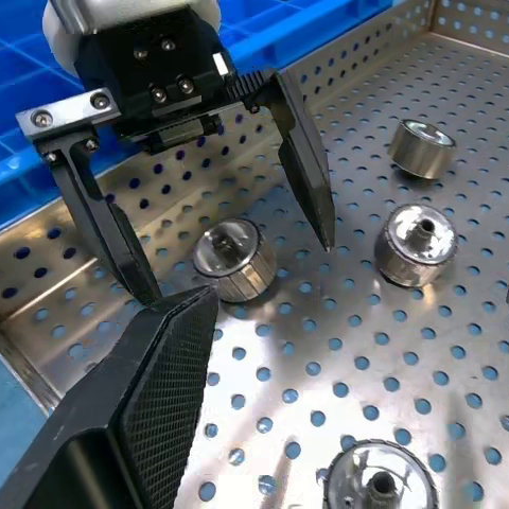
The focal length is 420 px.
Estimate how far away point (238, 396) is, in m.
0.179
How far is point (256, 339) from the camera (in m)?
0.195
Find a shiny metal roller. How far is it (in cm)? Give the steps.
Location: (420, 148)
Edges: (393, 137), (449, 162)
Size in pixels = sqrt((449 - 393)^2 + (162 - 137)^2) = 61 px
True size: about 3.6 cm
Distance = focal length * true size / size in pixels = 420 * 3.6 / 61 = 24.8 cm
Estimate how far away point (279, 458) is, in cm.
16.1
